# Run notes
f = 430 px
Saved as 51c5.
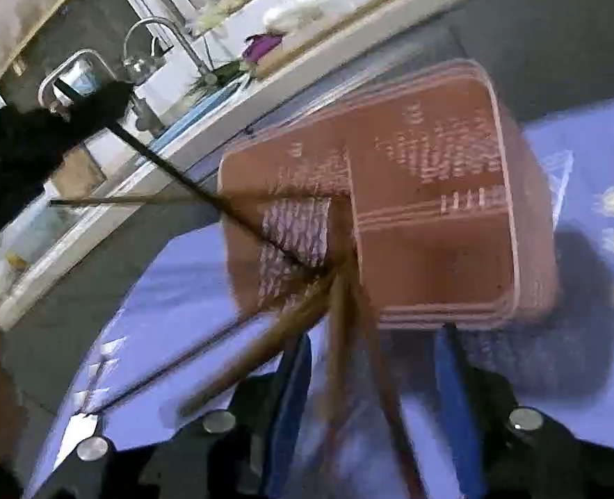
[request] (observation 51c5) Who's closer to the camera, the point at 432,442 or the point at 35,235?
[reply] The point at 432,442, it seems.
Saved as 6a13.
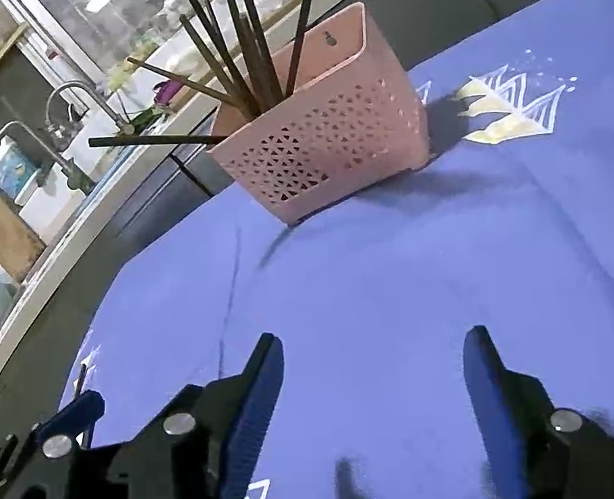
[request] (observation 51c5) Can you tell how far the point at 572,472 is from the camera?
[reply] Maybe 0.057 m.
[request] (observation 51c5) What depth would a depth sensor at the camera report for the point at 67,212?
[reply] It's about 1.255 m away.
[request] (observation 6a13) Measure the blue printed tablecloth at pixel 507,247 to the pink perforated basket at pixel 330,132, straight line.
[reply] roughly 0.159 m
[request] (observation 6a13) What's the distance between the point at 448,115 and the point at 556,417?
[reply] About 0.318 m apart.
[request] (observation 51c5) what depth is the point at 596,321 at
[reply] About 0.187 m from the camera.
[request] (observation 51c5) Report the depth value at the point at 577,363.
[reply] Maybe 0.179 m.
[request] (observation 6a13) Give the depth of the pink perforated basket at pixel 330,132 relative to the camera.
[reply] Approximately 0.312 m.
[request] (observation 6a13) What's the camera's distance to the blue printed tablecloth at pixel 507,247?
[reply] Roughly 0.218 m from the viewpoint.
